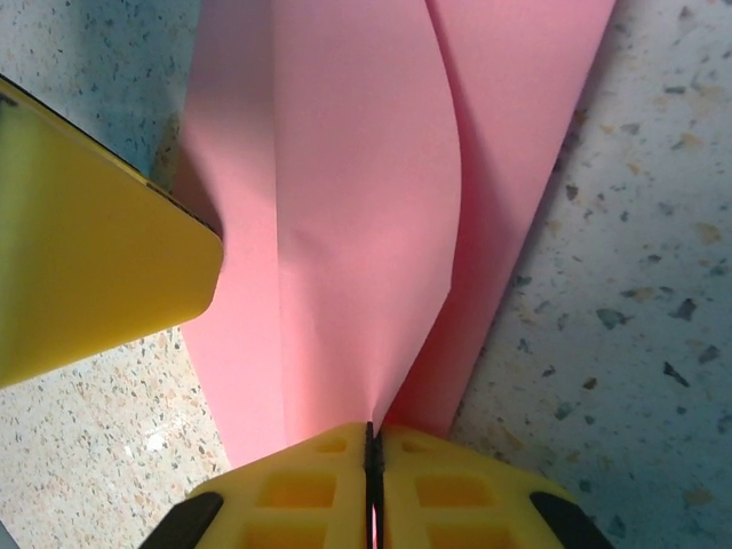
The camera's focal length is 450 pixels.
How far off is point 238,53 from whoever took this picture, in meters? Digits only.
0.106
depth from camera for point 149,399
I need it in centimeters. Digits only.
14.9
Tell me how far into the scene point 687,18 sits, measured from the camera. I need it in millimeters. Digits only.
61
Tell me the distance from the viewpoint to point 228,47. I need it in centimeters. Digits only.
10.8
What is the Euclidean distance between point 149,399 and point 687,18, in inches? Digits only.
6.5
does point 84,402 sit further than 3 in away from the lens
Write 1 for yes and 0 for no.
1
